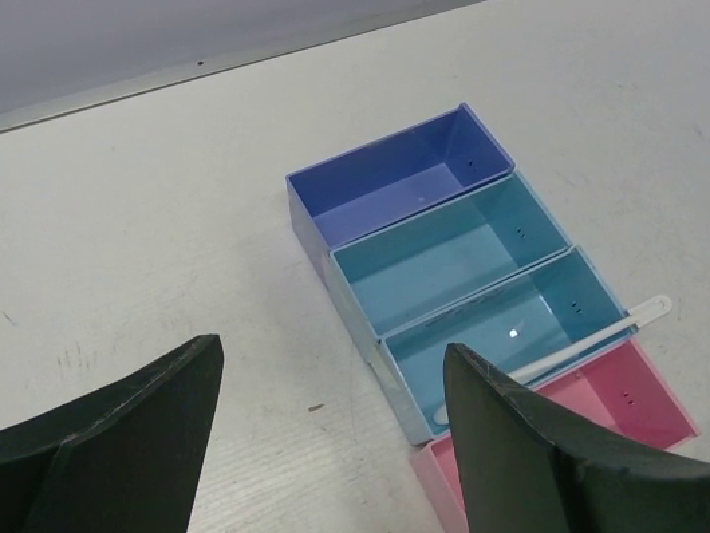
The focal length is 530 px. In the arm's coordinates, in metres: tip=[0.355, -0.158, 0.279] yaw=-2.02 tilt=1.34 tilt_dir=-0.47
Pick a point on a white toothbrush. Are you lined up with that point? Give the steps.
White toothbrush: at (650, 311)
Spot straight below the gripper: (320, 471)
Gap right in the image ≈ 0.221 m
Gap up in the image ≈ 0.097 m
Image right, in the arm's axes = (cos(yaw), sin(yaw)) = (cos(-2.02), sin(-2.02)) = (-0.434, -0.901)
Image up, in the arm's axes = (-sin(yaw), cos(yaw)) = (0.901, -0.434)
Move = gap right × image right + gap up × image up = 0.221 × (-0.434, -0.901) + 0.097 × (0.901, -0.434) = (-0.009, -0.241) m
Target = tip + move = (0.355, -0.158) + (-0.009, -0.241) = (0.346, -0.399) m
Distance to move = √((-0.009)² + (-0.241)²) = 0.241 m
Lined up (within 0.02 m)? 0.241 ≥ 0.02, so no
